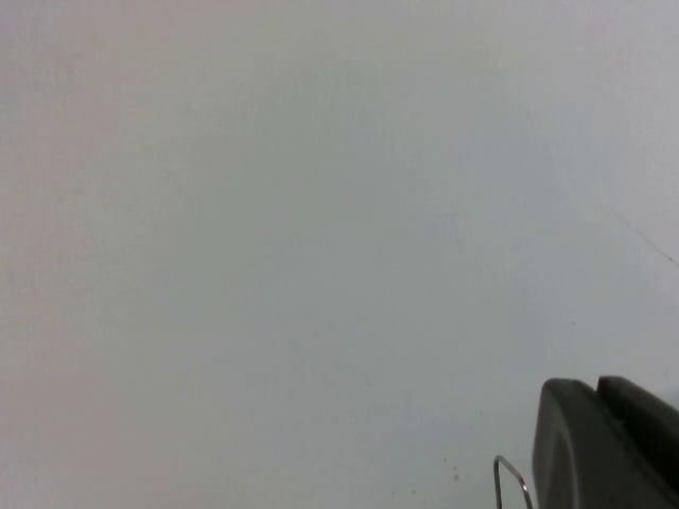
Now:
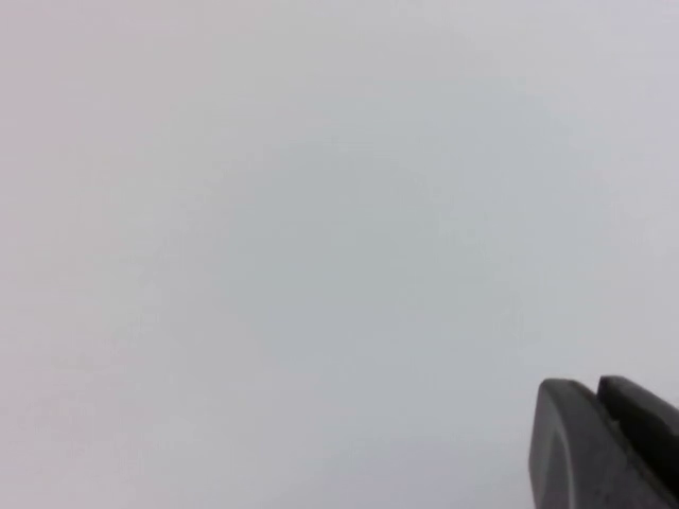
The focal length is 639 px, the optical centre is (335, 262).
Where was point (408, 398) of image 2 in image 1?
[385, 324]
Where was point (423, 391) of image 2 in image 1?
[398, 321]
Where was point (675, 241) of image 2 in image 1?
[609, 240]
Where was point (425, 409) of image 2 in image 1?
[397, 337]
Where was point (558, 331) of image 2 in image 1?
[512, 294]
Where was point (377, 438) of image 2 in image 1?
[353, 353]
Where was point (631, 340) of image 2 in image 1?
[568, 315]
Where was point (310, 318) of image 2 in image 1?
[322, 238]
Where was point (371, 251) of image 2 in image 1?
[380, 195]
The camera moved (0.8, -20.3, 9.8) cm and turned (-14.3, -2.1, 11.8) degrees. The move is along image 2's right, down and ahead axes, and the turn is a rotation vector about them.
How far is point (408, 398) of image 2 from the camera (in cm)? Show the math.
Same point in image 1: (385, 324)
Lens distortion: small
With the camera's turn undone = (385, 324) rotated by (14.3, 2.1, -11.8) degrees = (404, 150)
Disparity in y = 150 - 398 = -248 px
Pixels from centre = 150 - 262 = -112 px
Depth = (focal length * move down - pixels from centre * move ahead) / disparity = (639 * (-20.3) - (-112) * 9.8) / (-248) = (-12971.7 - (-1097.6)) / (-248) = -11874.1 / (-248) = 47.9 cm
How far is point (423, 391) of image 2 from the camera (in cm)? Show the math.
Same point in image 1: (398, 321)
Lens distortion: small
With the camera's turn undone = (398, 321) rotated by (14.3, 2.1, -11.8) degrees = (417, 145)
Disparity in y = 145 - 391 = -246 px
Pixels from centre = 145 - 262 = -117 px
Depth = (focal length * move down - pixels from centre * move ahead) / disparity = (639 * (-20.3) - (-117) * 9.8) / (-246) = (-12971.7 - (-1146.6)) / (-246) = -11825.1 / (-246) = 48.1 cm
